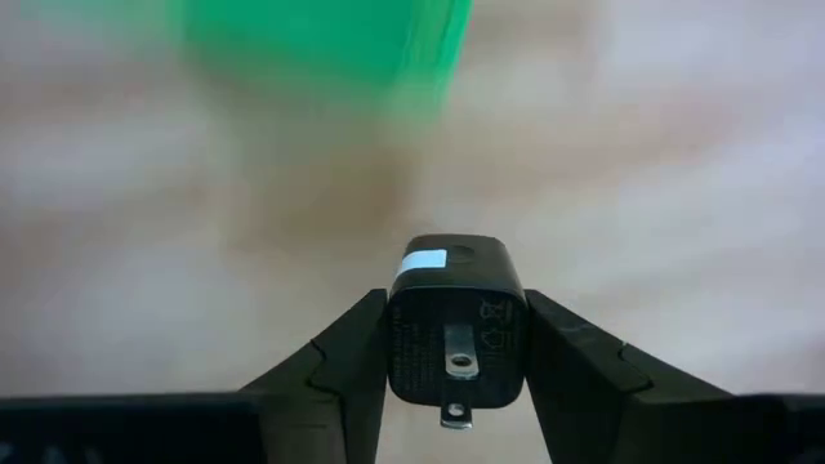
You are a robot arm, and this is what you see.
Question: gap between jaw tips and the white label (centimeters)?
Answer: 1.7 centimetres.

